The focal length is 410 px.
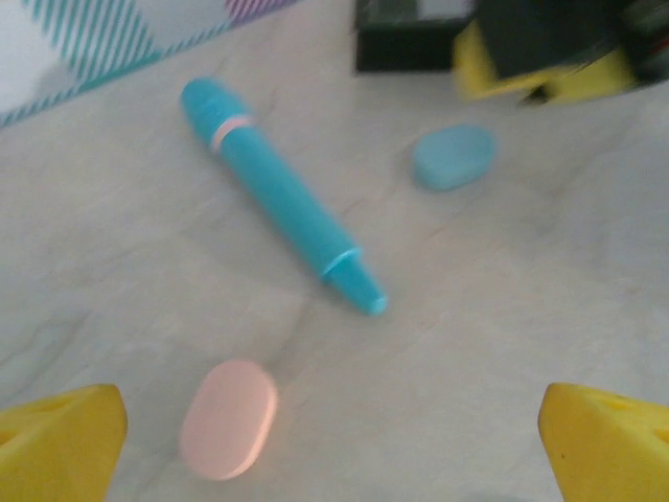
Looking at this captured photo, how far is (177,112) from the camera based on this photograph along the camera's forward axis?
37.3 centimetres

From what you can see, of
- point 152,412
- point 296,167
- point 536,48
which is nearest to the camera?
point 536,48

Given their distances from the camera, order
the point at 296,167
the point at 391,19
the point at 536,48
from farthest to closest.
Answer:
the point at 391,19 → the point at 296,167 → the point at 536,48

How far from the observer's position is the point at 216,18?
0.450m

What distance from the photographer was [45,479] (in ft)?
0.227

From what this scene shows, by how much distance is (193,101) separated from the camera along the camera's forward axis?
316 millimetres

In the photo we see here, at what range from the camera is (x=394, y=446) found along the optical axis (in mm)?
218

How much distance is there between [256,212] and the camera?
30.6 cm

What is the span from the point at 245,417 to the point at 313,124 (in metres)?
0.240

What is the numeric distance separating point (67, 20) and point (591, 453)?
0.493m

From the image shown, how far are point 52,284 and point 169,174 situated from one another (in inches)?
4.66

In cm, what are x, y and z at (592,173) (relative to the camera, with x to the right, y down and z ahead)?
(19.4, -5.8, 29.9)

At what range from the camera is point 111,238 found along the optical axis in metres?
0.305

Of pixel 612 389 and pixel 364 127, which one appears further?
pixel 364 127

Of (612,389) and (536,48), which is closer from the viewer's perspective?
(536,48)

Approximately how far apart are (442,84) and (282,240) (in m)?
0.206

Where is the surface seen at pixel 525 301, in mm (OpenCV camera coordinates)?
(122, 31, 253)

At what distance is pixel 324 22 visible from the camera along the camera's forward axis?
42.7cm

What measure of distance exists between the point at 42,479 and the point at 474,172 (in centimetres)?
28.4

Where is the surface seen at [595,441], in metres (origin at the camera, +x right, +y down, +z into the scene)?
(0.048, 0.034, 0.074)

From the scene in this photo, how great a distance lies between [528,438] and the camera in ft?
0.704

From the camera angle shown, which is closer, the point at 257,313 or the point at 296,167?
the point at 257,313

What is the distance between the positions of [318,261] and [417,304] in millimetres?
68
